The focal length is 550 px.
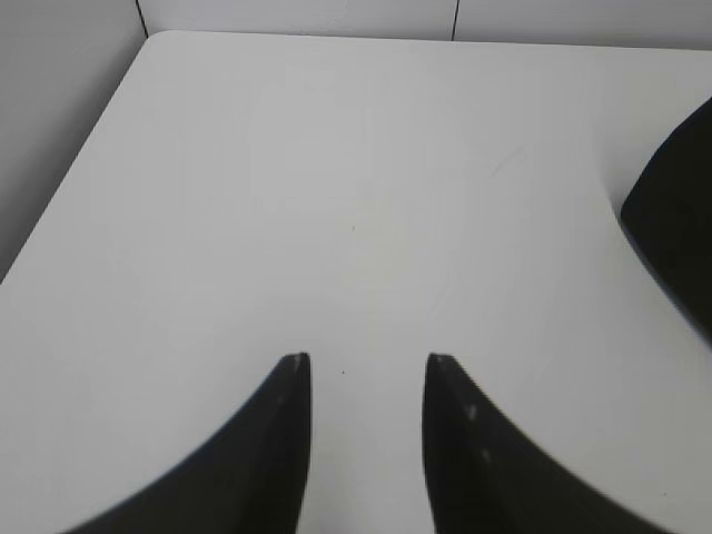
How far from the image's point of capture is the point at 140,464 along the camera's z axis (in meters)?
0.34

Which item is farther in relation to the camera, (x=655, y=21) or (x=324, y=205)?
(x=655, y=21)

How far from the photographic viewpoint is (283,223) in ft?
1.55

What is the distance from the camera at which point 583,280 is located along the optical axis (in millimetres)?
431

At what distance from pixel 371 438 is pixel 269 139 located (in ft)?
1.05

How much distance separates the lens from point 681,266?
1.332 feet

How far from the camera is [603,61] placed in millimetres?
644

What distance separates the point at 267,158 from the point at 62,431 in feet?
0.94

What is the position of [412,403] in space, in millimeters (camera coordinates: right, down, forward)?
(37, 102, 363)

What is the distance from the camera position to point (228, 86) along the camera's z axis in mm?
608

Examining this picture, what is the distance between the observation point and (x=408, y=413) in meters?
0.36

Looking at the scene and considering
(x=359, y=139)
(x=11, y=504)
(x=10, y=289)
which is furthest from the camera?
(x=359, y=139)

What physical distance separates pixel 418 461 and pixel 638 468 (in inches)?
5.21

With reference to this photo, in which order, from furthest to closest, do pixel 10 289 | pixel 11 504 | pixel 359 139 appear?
pixel 359 139 → pixel 10 289 → pixel 11 504

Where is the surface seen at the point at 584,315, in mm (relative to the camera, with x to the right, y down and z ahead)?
(170, 49, 409)

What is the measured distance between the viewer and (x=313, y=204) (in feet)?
1.60

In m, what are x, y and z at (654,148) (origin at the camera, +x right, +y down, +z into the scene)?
(0.292, -0.098, 0.540)

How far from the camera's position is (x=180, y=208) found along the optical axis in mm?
483

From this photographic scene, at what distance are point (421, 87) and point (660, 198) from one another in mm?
283

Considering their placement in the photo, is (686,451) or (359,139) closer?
(686,451)

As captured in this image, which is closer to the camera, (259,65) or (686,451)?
(686,451)

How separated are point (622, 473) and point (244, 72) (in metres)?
0.53

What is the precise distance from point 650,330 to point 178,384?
1.102 ft
